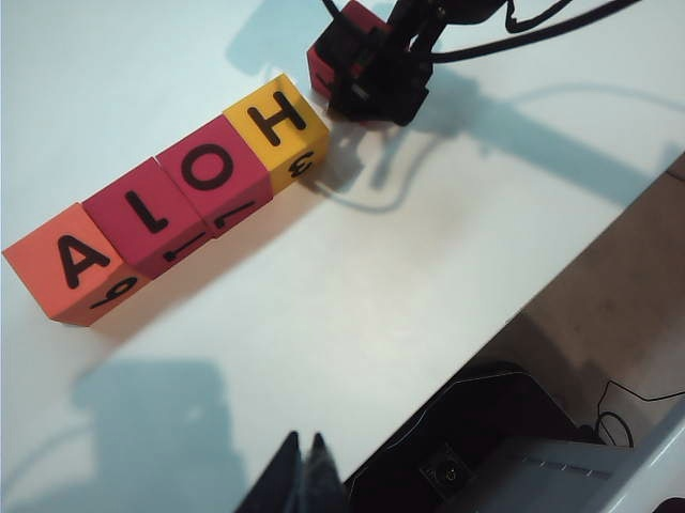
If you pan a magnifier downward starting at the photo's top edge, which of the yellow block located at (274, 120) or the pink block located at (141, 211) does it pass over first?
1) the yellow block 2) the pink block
1) the yellow block
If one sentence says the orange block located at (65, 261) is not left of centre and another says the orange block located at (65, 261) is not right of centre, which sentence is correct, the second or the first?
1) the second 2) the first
1) the second
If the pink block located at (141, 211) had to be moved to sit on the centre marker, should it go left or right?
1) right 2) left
1) right
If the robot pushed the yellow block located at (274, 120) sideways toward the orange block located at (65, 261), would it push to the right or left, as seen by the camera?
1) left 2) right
1) left
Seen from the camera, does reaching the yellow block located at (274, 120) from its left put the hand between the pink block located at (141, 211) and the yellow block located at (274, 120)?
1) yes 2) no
1) yes
